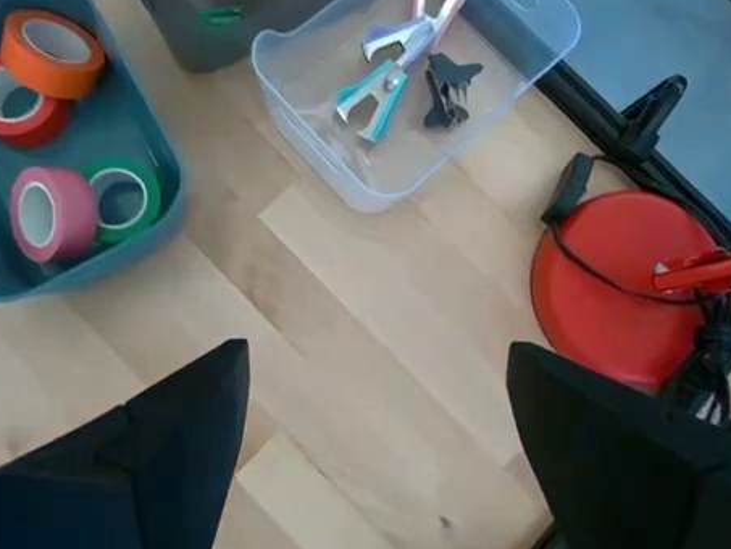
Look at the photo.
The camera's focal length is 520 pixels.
How far back from the lens is the surface at [462, 540]? roughly 37.8cm
the surface at [601, 44] or the surface at [507, 318] nearer to camera the surface at [507, 318]
Estimate how far from the lens the surface at [647, 196] is. roughly 41.2cm
From the camera, how far is the surface at [376, 162]? roughly 40.7cm
i need the depth for the surface at [13, 46] roughly 32.4cm
How far into the scene is the surface at [139, 359], counting from the camera? roughly 36.2cm
How far are the surface at [462, 540] and the surface at [13, 46] from each other? roughly 45.4cm
